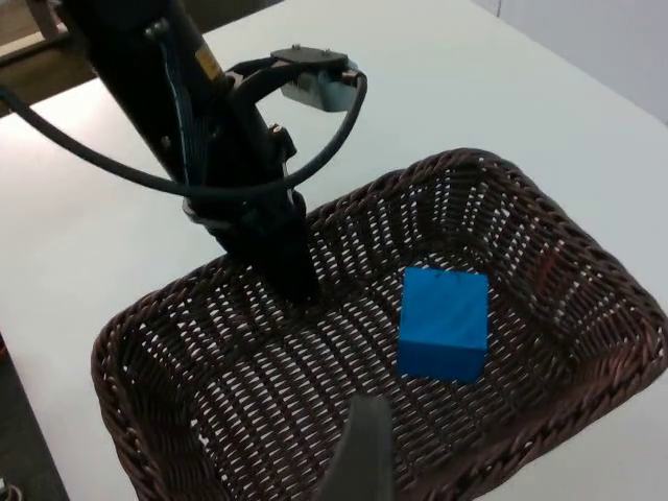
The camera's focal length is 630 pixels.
Compute the norm of the vector from the surface at (397, 230) to the basket at (158, 419).
Answer:
Roughly 24.3 cm.
Compute the norm of the vector from the blue block at (446, 323) to the surface at (212, 97).
Answer:
Roughly 22.4 cm.
Compute the norm of the vector from the surface at (36, 371) to the surface at (209, 116).
Answer:
Roughly 33.5 cm.
Compute the norm of the vector from the surface at (485, 184) to the surface at (563, 182).
Answer:
Roughly 19.0 cm.
how much further back is the surface at (121, 129) compared to the surface at (212, 97)
Answer:
Roughly 41.2 cm.
Give the depth of the basket at (158, 419) relative to the camera.
Answer:
Roughly 43.5 cm.
If I'm looking through this camera, how far away is the surface at (485, 184)?
Answer:
Roughly 51.5 cm.
